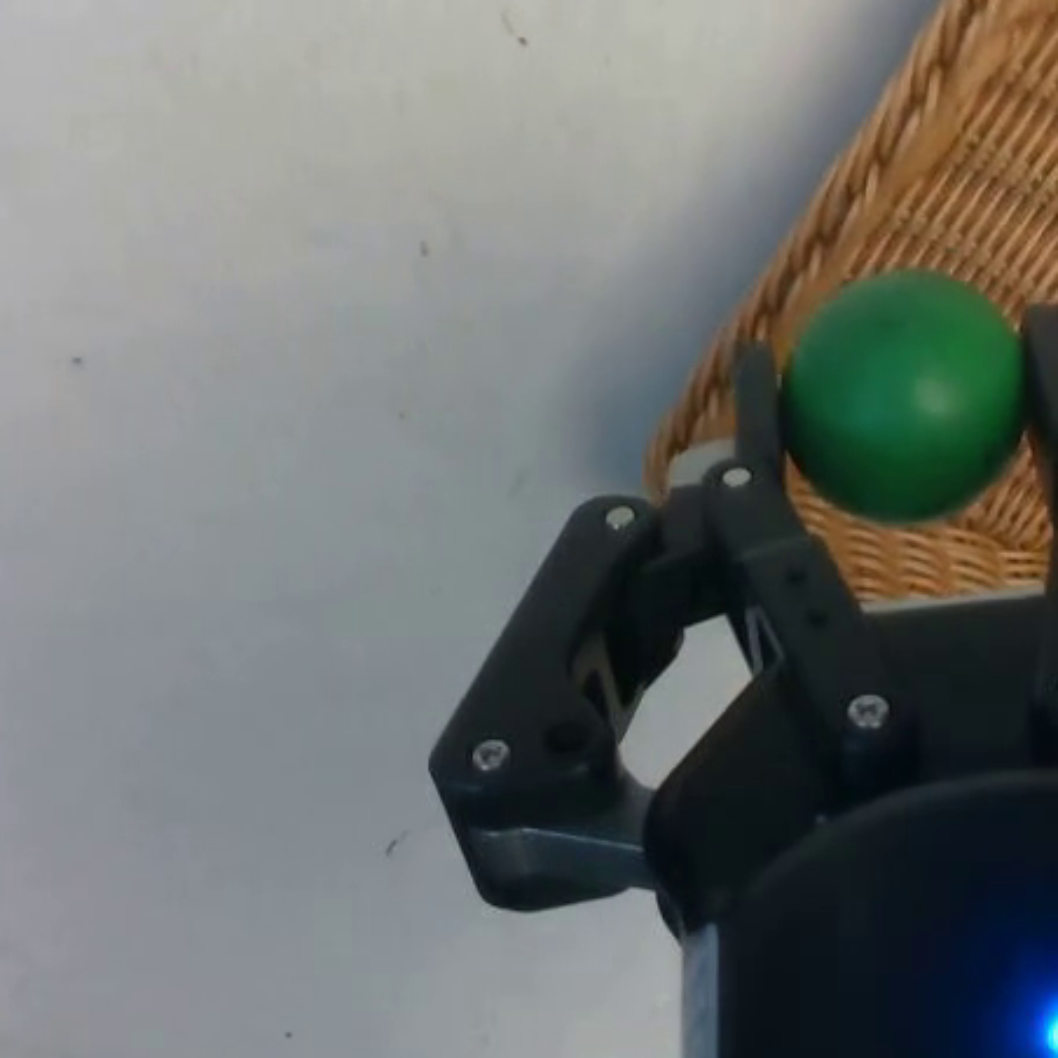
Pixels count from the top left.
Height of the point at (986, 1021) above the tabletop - 344 mm
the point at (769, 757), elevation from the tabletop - 304 mm
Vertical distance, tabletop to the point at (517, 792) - 301 mm
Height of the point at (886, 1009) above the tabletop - 342 mm
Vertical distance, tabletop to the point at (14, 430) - 0 mm
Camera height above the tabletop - 409 mm
